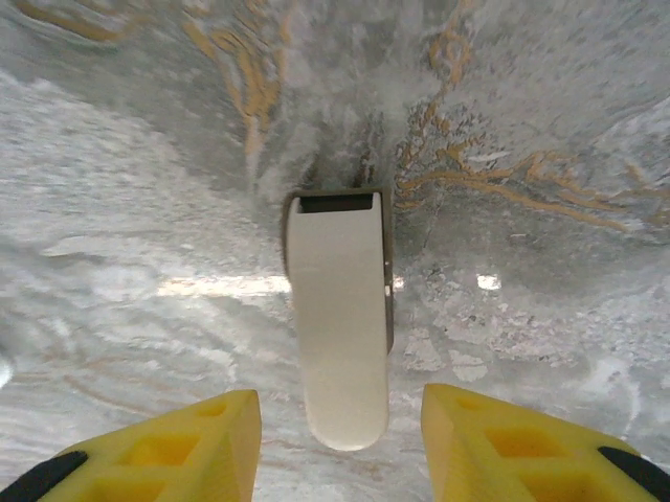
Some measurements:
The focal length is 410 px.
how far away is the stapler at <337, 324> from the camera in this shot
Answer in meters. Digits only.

0.097

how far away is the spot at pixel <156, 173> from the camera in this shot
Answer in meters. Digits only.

0.120

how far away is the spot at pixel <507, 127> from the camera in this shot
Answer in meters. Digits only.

0.105

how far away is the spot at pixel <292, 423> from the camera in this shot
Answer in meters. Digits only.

0.168

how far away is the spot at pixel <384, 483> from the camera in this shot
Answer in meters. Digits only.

0.183

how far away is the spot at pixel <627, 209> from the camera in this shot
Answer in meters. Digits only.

0.113

